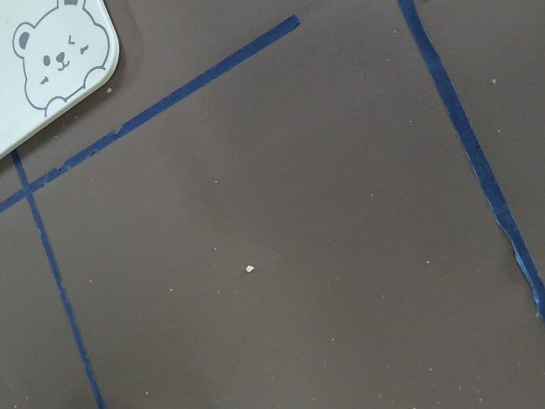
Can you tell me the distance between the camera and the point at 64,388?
0.44m

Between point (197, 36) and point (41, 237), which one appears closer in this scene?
point (197, 36)

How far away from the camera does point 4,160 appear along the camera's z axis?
1.500ft

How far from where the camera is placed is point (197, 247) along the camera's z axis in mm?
372

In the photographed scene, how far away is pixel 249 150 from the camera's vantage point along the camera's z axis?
1.144 feet

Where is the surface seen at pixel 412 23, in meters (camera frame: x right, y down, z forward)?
(0.096, -0.125, 0.297)

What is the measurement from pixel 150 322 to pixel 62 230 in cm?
13.2

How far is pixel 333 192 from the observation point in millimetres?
324

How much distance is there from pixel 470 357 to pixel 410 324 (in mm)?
43

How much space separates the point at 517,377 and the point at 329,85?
0.24 metres

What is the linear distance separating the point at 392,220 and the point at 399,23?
138mm

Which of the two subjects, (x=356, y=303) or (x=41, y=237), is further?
(x=41, y=237)

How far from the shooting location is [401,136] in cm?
30.3

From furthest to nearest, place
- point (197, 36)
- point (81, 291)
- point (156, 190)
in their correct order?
point (81, 291) > point (156, 190) > point (197, 36)

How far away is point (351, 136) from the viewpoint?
31.6 cm

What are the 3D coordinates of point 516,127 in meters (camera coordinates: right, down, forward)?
(0.157, -0.050, 0.276)

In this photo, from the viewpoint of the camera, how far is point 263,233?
1.140 ft

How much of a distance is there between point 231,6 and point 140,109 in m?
0.12

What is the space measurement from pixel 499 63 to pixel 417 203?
10.4 cm

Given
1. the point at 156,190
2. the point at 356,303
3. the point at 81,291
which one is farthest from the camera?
the point at 81,291

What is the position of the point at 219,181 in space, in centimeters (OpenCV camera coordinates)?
(-4.4, -1.9, 36.1)

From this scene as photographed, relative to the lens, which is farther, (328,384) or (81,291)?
(81,291)

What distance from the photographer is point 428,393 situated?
0.998 feet
